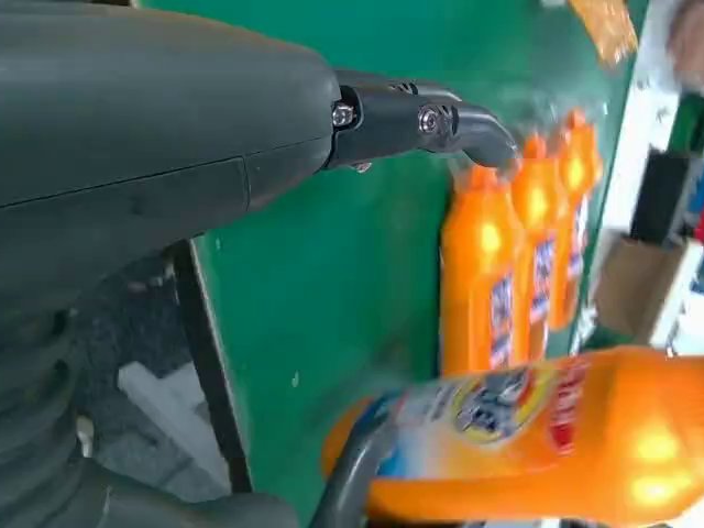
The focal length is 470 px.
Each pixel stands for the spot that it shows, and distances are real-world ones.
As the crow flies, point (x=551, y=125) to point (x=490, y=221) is 24.1 cm.
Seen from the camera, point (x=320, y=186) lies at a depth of 30.7 cm.
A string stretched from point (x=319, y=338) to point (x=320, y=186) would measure 11.1 cm.
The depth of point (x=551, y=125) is 55.0 cm.
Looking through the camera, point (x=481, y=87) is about 41.9 cm away.
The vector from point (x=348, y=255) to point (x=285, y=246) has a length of 6.1 cm.
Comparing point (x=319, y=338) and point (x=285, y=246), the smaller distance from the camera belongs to point (x=285, y=246).
